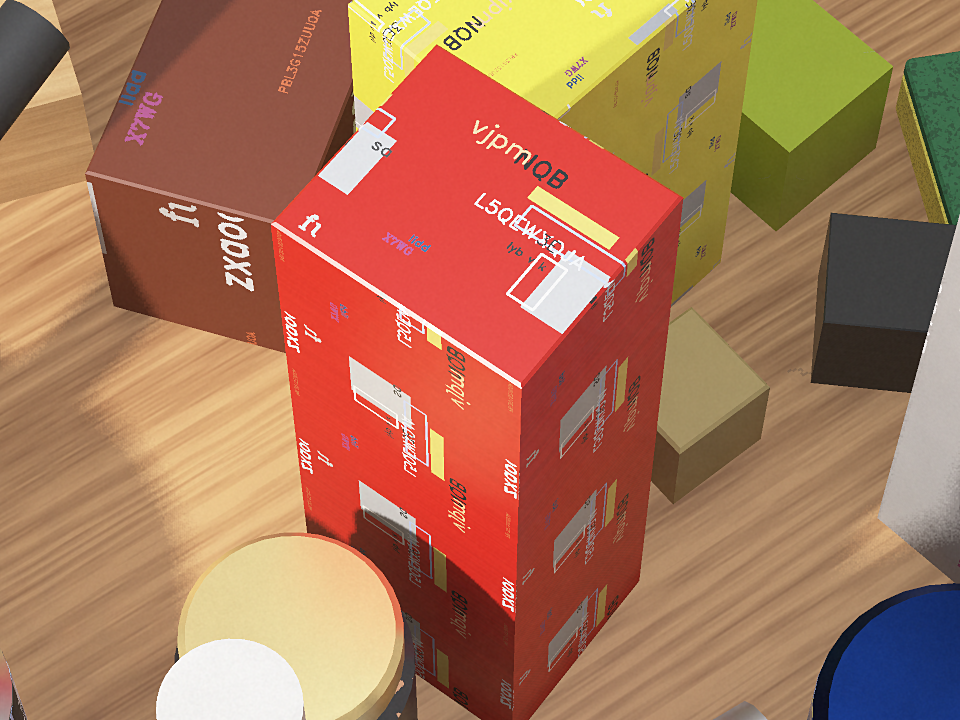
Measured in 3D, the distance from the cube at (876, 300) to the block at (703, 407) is 6.2 cm.
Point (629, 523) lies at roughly 81.5 cm from the camera.
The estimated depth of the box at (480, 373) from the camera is 66.4 cm.
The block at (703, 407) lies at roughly 85.5 cm from the camera.
